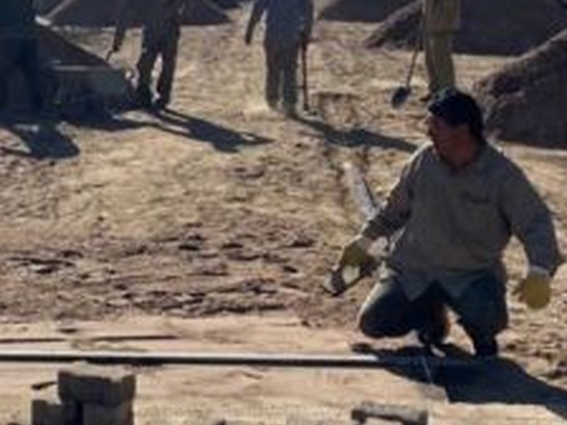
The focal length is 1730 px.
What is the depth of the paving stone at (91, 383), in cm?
621.1
